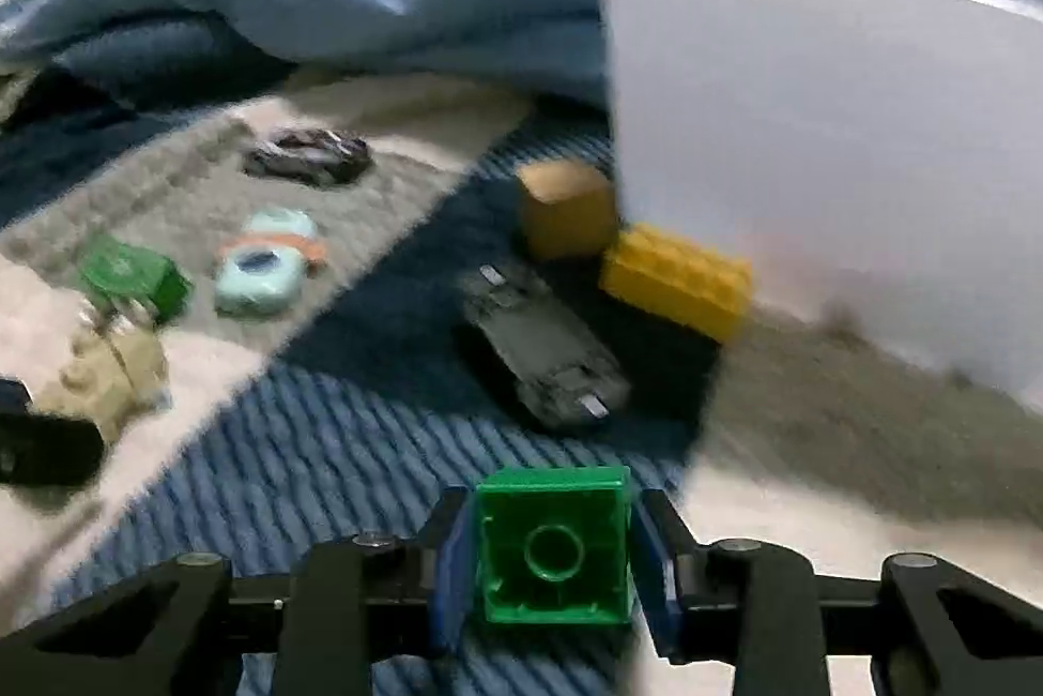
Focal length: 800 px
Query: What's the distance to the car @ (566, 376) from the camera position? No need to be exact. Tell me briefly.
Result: 9in, roughly.
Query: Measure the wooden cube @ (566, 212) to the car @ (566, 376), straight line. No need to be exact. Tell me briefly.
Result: Around 3in.
